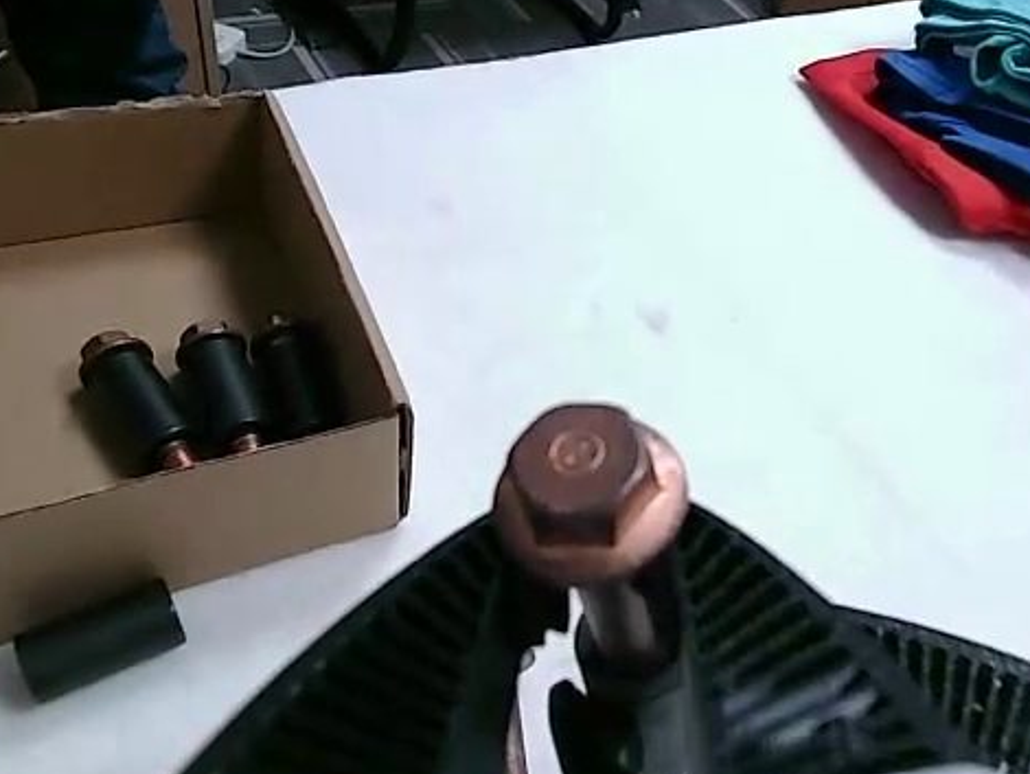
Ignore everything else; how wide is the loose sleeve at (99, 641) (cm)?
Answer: About 1.8 centimeters.
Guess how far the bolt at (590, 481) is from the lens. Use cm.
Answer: About 10.6 centimeters.
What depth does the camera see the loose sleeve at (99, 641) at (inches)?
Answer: About 9.9 inches.
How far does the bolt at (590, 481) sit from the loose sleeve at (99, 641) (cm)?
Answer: About 20.5 centimeters.
